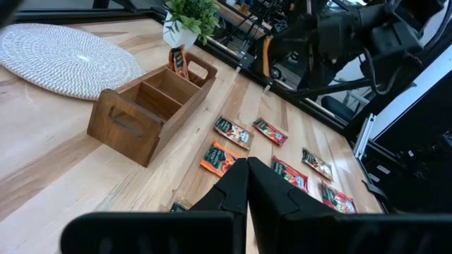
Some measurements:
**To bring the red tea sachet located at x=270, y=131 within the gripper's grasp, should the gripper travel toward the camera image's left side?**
no

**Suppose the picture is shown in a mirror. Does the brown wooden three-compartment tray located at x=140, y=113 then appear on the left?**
no

